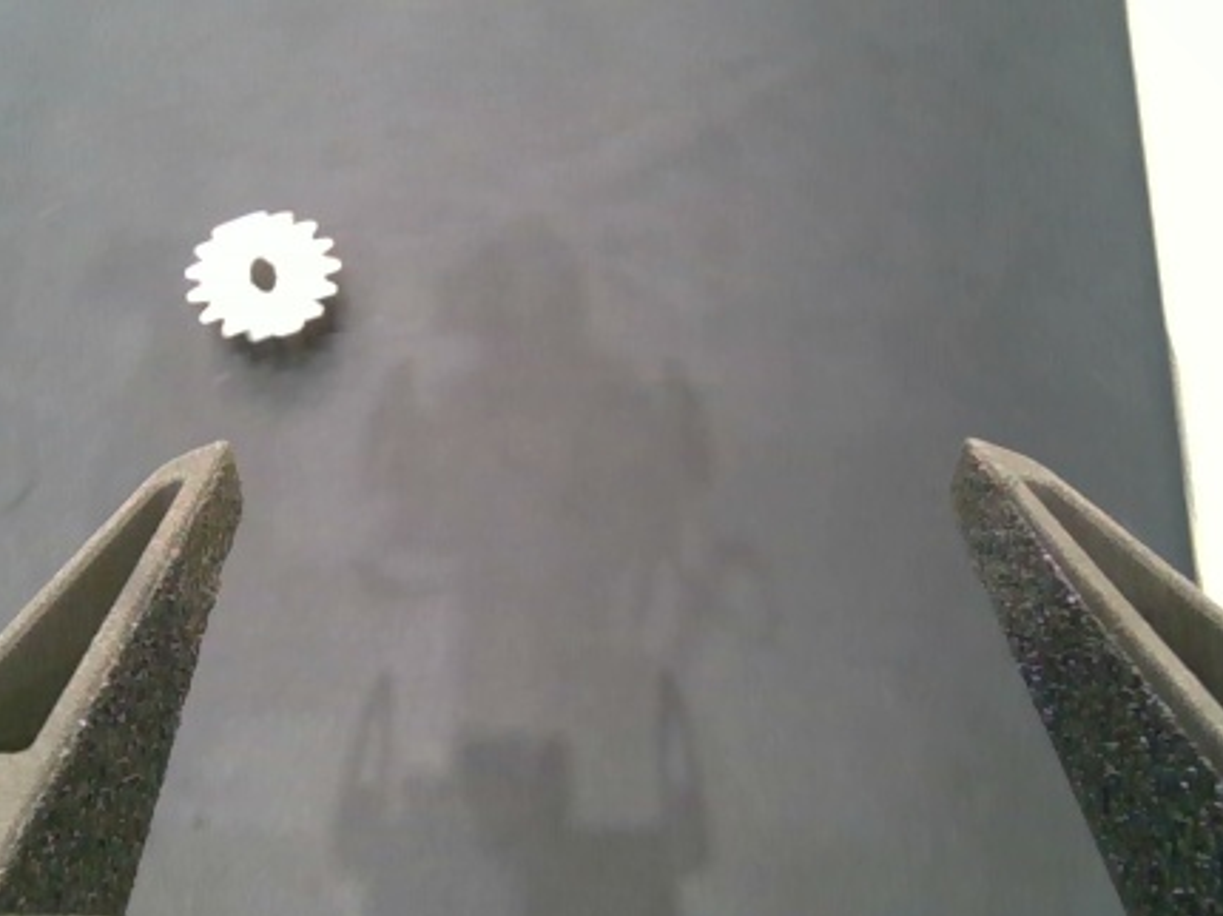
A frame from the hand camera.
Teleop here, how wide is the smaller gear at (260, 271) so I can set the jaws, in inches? Around 2.1in.
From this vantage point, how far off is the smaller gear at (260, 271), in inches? Around 13.5in.
